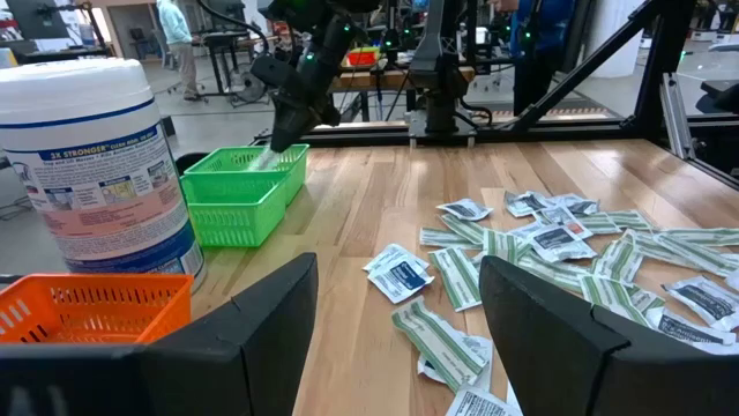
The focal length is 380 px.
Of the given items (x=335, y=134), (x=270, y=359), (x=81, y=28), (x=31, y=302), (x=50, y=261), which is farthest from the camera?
(x=81, y=28)

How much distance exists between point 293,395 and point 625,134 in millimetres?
816

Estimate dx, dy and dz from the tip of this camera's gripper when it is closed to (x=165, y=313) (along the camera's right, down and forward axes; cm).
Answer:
(-15.3, 5.2, 14.9)

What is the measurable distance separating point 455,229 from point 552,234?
106mm

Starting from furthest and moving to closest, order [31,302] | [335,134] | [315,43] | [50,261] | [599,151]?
[50,261] → [335,134] → [599,151] → [315,43] → [31,302]

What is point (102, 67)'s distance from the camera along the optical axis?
26.8 centimetres

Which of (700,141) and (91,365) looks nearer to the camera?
(91,365)

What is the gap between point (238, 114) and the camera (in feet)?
13.35

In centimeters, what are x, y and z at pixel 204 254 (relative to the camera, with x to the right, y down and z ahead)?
(-19.4, 5.0, 43.4)

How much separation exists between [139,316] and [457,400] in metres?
0.27

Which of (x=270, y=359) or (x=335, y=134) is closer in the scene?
(x=270, y=359)

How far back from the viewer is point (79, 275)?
30.8 cm

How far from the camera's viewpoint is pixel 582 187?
0.53 m

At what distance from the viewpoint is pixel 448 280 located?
1.189 feet

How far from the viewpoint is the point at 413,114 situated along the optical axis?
82.6 cm

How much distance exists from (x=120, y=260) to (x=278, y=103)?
28.3 cm

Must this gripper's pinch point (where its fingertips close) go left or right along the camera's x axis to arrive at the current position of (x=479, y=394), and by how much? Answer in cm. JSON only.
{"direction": "right", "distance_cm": 6.3}

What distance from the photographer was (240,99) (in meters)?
4.54

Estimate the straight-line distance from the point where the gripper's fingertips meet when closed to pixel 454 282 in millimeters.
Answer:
262

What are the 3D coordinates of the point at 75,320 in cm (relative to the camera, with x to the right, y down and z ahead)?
(-26.1, 9.6, 32.6)

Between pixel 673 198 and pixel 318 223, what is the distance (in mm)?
465

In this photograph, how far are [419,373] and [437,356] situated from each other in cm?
1.9

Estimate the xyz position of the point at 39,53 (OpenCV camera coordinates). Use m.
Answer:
(-2.699, -1.284, 3.014)

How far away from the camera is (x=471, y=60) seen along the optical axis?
6.264ft

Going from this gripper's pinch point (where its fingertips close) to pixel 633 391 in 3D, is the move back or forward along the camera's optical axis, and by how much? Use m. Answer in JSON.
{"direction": "back", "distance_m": 0.055}

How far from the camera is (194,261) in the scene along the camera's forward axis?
36.8 cm

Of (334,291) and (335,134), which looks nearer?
(334,291)
